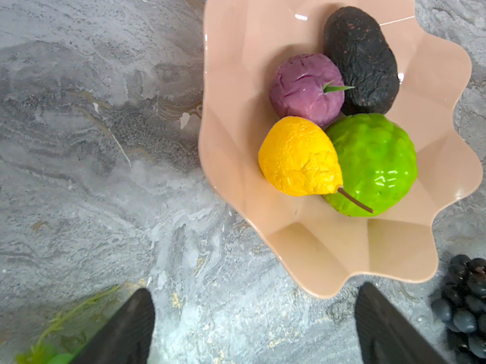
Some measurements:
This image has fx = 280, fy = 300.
### If the avocado were pushed directly toward the centre of the photo, which way would it move in the image, right or left?
Left

### Want the lime-green bumpy fruit at column 372, row 161 farther from the image centre? Push it from which side, right or left?
Left

### Suppose the lime-green bumpy fruit at column 372, row 161 stays put and the lemon is blown away from it. Would the lemon drift to the right in the photo?
No

### Sliding a ruler held flat across the picture from its bottom edge upward, which of the lemon or the purple bumpy fruit at column 306, row 90 does the ruler reach first?
The lemon

### Suppose the robot wants the avocado dead centre in its view. Should it rotate the camera right or left?
Right

